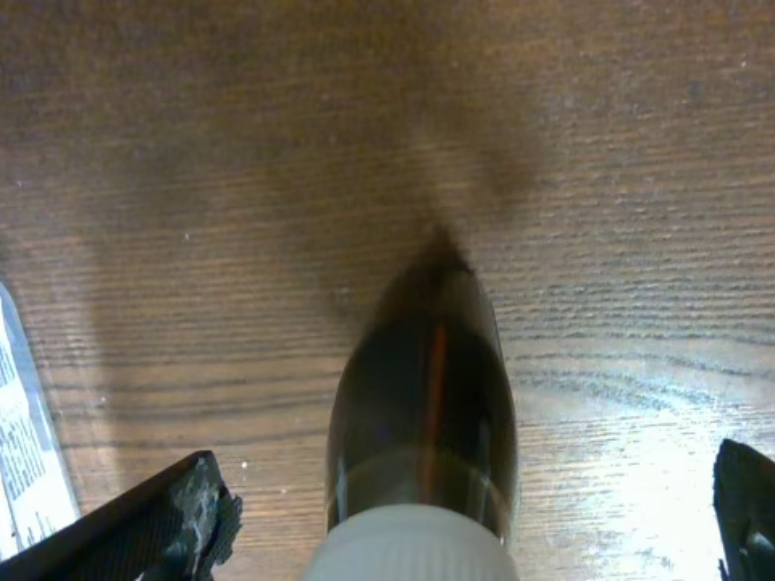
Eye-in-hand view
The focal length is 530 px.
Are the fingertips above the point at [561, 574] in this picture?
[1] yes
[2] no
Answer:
1
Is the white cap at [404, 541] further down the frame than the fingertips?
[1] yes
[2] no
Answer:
1
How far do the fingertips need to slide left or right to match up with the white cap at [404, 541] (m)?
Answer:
left by 0.004 m
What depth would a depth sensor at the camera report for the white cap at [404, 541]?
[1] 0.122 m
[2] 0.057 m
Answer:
2
